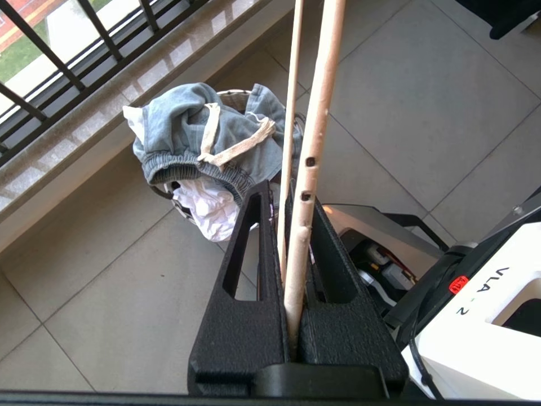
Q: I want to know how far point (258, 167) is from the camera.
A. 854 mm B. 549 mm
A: A
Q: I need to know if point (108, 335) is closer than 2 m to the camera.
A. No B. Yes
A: B
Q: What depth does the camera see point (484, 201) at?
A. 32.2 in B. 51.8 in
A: B
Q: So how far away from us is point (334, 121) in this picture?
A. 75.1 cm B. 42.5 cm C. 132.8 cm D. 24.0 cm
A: C
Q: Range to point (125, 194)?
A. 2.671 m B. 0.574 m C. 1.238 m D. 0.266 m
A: C
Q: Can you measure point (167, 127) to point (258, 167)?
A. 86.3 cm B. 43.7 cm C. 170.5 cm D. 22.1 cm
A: D
